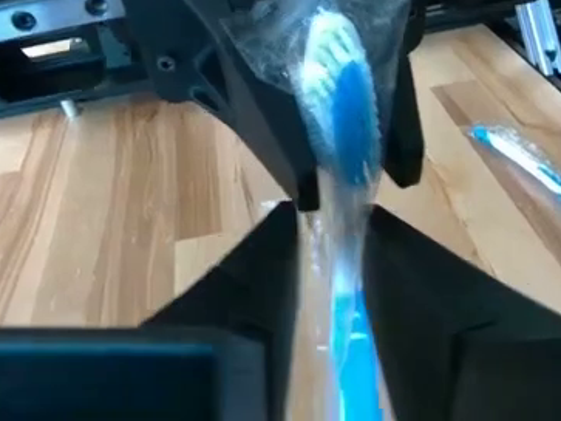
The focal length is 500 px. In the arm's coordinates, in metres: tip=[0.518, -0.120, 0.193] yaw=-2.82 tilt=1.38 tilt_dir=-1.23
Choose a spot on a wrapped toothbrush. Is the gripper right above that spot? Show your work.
Wrapped toothbrush: at (339, 96)
Going straight down, the gripper lands at: (329, 234)
Offset right in the picture ≈ 0.004 m
Offset up in the picture ≈ -0.003 m
Picture right, in the arm's axes = (cos(yaw), sin(yaw)) = (cos(-2.82), sin(-2.82)) = (-0.949, -0.316)
Picture up, in the arm's axes = (-sin(yaw), cos(yaw)) = (0.316, -0.949)
Move = offset right * picture right + offset up * picture up = 0.004 * (-0.949, -0.316) + (-0.003) * (0.316, -0.949) = (-0.005, 0.002) m
New position = tip + move = (0.518, -0.120) + (-0.005, 0.002) = (0.513, -0.118) m
Length of the move = sqrt((-0.005)^2 + 0.002^2) = 0.005 m
Lined up (within 0.02 m)? 0.005 < 0.02, so yes
